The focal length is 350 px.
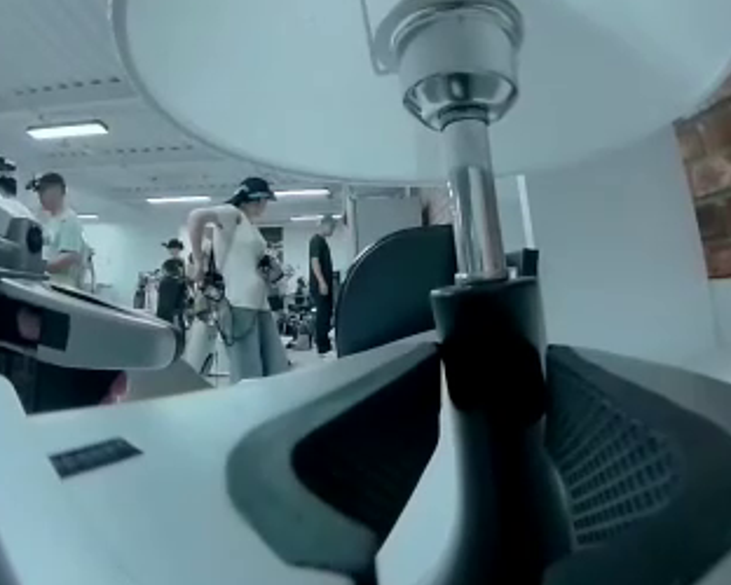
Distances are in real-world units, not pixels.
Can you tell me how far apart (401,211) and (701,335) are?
2406 mm

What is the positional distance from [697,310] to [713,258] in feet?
0.417

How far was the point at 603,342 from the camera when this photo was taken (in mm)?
292

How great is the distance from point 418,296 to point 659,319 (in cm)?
39.2

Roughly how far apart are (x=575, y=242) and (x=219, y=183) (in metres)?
5.877

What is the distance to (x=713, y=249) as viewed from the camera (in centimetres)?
32.8

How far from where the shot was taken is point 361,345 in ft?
2.039

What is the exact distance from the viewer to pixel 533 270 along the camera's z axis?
0.277 m

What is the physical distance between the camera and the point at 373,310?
2.020 ft

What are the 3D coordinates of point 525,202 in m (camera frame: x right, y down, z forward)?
(0.140, -0.076, 0.287)

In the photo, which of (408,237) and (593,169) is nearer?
(593,169)

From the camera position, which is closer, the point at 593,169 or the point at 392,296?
the point at 593,169

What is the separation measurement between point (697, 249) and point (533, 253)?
22.1 cm

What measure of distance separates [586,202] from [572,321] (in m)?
0.116

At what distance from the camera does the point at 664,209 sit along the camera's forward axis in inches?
11.05

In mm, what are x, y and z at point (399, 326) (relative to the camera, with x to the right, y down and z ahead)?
(56, 58, 632)

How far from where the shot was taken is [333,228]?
370.5cm

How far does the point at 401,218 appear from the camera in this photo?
2.596m

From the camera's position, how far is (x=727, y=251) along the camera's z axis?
11.99 inches

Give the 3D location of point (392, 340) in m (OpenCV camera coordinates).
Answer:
(0.044, 0.082, 0.634)
